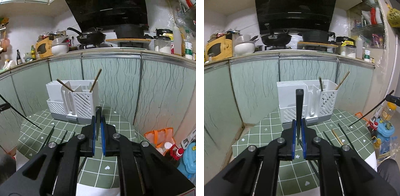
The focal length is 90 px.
As the crow flies, the green tablecloth at pixel column 270, row 131 to the white utensil holder at pixel column 309, row 102 is twenty centimetres.
The camera is separated from the spot at pixel column 275, row 127 by thirty-eight centimetres.
Between the spot at pixel column 312, row 135 and the green tablecloth at pixel column 270, row 131, the more distant from the lens is the green tablecloth at pixel column 270, row 131.
